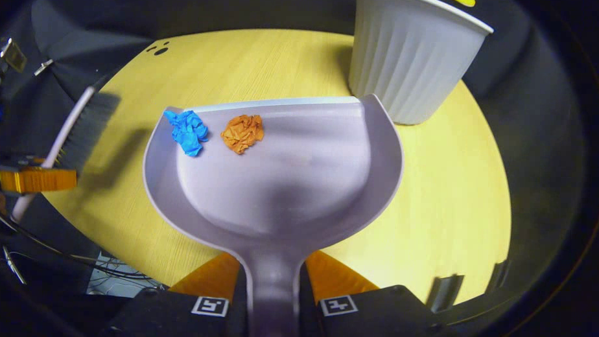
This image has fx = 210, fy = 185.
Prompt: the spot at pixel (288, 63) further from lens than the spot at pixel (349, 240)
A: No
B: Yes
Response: B

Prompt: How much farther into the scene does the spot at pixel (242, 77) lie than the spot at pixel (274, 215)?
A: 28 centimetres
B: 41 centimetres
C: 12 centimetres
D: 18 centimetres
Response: D

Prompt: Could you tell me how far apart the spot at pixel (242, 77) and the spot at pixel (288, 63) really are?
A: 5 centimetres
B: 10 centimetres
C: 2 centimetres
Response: B

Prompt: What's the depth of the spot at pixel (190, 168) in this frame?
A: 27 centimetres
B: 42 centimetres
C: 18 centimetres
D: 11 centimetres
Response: C

